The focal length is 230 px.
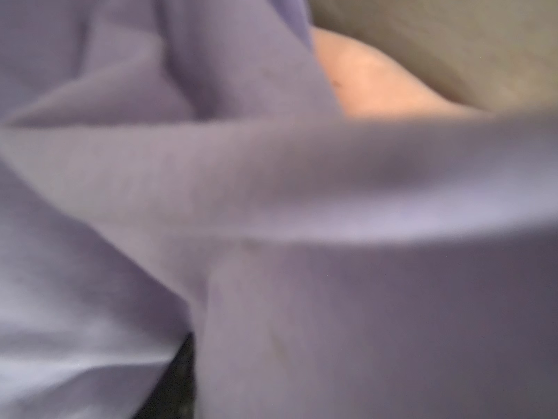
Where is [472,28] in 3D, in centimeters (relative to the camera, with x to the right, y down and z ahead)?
(6.2, -5.5, 8.6)

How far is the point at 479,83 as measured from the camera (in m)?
0.097

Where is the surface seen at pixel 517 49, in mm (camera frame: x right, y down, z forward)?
(72, -46, 84)

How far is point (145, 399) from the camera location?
5.8 centimetres

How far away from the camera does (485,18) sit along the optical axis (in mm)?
82

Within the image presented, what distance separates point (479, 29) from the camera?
8.5cm

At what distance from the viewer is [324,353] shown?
63mm

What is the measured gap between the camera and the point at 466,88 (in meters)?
0.100

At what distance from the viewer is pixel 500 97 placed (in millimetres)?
97

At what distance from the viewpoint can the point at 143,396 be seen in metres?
0.093

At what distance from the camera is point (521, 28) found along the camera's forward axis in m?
0.080

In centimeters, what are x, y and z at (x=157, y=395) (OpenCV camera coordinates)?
(-3.3, 4.7, 5.9)
